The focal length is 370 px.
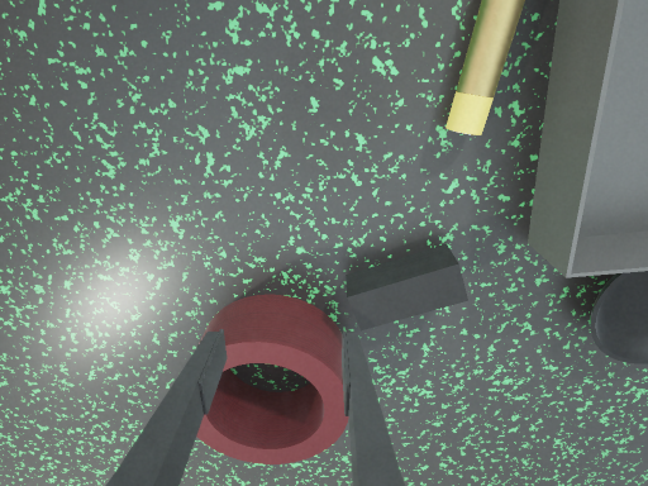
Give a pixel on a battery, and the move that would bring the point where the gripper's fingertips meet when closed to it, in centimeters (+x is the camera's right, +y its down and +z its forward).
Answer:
[484, 65], offset (8.5, -10.9, 7.6)

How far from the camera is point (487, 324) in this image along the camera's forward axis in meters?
0.257

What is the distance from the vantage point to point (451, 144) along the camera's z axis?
204mm

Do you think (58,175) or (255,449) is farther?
(255,449)

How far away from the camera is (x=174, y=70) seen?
7.53 inches

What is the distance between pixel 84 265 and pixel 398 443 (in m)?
0.280

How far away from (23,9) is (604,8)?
0.863 ft

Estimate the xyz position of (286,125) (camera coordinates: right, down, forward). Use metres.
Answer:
(-0.021, -0.064, 0.202)

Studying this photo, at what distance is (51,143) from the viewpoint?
0.687 ft

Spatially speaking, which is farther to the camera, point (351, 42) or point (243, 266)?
point (243, 266)

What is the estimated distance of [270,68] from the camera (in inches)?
7.48

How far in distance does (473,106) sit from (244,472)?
1.141 feet

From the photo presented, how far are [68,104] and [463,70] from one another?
20.8cm

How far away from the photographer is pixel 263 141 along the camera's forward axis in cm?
20.6

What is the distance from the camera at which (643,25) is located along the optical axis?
0.575ft

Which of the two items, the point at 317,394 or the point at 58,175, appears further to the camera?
the point at 317,394

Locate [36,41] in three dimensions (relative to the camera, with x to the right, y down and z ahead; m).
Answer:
(-0.146, -0.103, 0.187)

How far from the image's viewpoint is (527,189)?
21.4 centimetres

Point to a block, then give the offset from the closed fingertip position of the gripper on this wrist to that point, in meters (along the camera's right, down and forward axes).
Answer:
(405, 287), offset (0.058, 0.000, 0.120)
